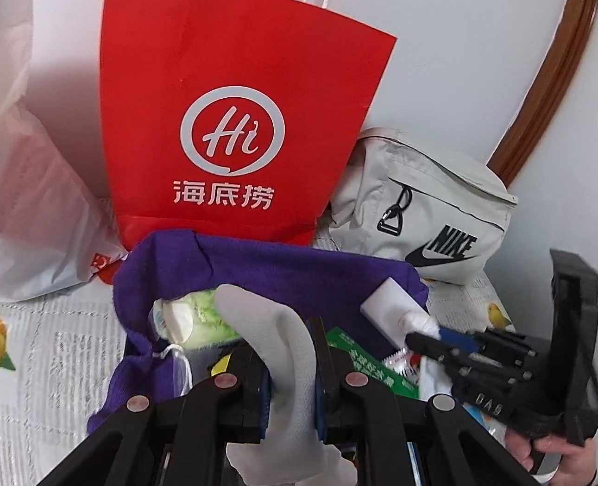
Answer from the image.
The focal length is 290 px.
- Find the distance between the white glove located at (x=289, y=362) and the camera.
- 0.089 m
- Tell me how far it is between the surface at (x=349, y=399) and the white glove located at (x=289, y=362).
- 0.025 m
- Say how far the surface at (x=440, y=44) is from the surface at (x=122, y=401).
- 0.561 m
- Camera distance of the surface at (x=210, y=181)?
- 0.246 m
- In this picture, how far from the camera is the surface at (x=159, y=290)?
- 0.256 m
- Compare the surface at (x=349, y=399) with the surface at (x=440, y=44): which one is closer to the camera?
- the surface at (x=349, y=399)
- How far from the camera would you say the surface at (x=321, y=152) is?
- 0.248 m
